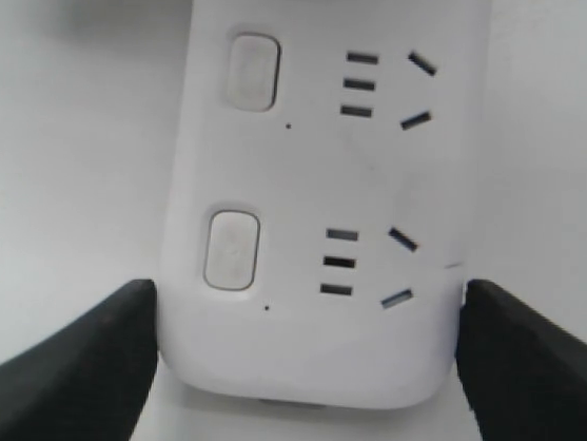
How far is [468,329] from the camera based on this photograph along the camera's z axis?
0.113 metres

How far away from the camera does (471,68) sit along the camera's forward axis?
113mm

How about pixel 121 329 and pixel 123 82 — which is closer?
pixel 121 329

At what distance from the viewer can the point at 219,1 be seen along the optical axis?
0.113 meters

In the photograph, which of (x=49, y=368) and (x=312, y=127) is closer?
(x=49, y=368)

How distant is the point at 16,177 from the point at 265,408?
0.090 meters

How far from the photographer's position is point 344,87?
0.112 m

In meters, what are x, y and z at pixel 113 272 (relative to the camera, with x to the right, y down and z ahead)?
(-0.048, 0.014, 0.141)

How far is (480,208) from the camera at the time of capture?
14.6 centimetres

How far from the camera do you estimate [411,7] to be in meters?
0.112

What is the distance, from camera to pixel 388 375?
0.114 metres

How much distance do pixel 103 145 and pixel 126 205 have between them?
0.017m

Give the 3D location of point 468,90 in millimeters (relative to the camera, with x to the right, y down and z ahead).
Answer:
(39, -29, 113)

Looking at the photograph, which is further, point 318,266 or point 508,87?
point 508,87

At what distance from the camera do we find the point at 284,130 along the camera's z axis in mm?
112

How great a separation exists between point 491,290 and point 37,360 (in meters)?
0.085

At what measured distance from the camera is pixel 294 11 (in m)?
0.112

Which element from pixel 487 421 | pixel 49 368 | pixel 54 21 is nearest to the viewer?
pixel 49 368

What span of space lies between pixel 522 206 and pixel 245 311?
0.086 m

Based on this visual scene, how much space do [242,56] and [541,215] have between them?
9.5cm

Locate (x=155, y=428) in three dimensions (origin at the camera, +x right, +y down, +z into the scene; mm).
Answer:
(-36, 54, 140)

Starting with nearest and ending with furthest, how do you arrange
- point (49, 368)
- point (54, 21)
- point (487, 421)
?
point (49, 368) → point (487, 421) → point (54, 21)

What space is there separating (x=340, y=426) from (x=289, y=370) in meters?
0.040
